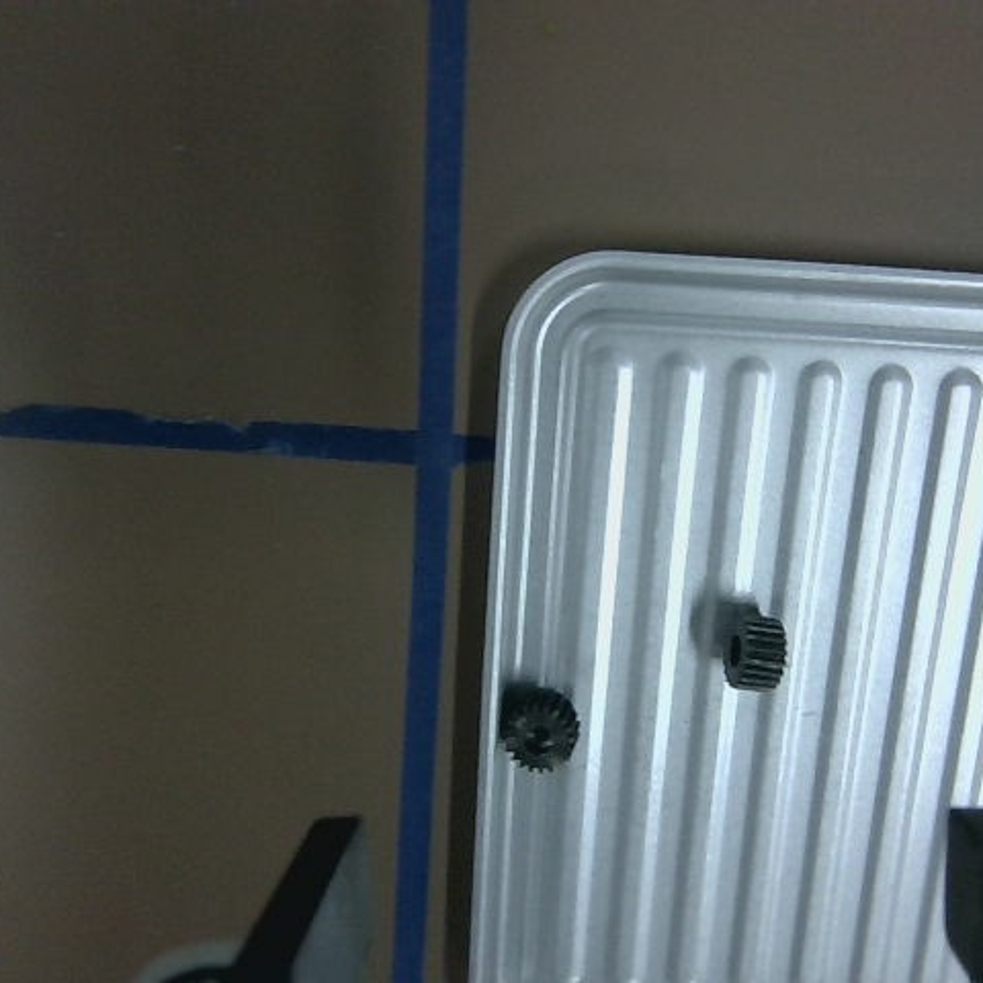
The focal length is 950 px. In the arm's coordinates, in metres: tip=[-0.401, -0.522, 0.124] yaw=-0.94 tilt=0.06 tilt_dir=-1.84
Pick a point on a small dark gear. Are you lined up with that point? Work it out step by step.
Small dark gear: pixel (541, 725)
Going straight down, the gripper lands at: (604, 619)
Error right in the image ≈ -0.020 m
Error up in the image ≈ -0.030 m
Image right, in the arm's axes = (cos(yaw), sin(yaw)) = (cos(-0.94), sin(-0.94)) = (0.590, -0.808)
Image up, in the arm's axes = (-sin(yaw), cos(yaw)) = (0.808, 0.590)
Move = error right × image right + error up × image up = -0.020 × (0.590, -0.808) + (-0.030) × (0.808, 0.590) = (-0.036, -0.002) m
Target = tip + move = (-0.401, -0.522) + (-0.036, -0.002) = (-0.437, -0.524) m
Length of the move = √((-0.036)² + (-0.002)²) = 0.036 m
Lined up (within 0.02 m)? 0.036 ≥ 0.02, so no
